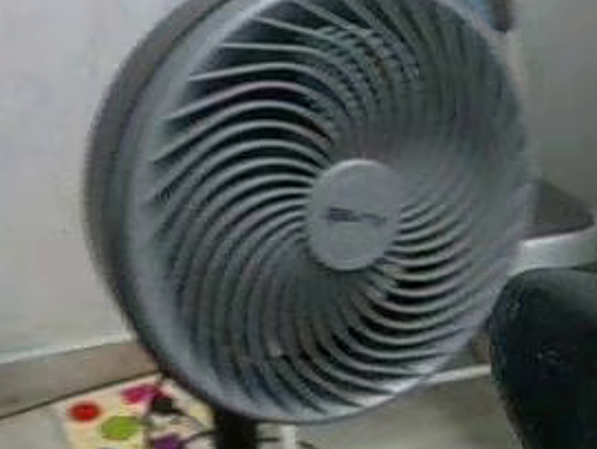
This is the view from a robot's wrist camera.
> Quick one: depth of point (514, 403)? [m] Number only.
0.104
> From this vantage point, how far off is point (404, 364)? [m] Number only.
0.552
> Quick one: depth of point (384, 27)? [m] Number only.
0.496
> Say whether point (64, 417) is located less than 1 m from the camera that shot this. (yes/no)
no
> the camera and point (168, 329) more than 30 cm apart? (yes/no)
yes
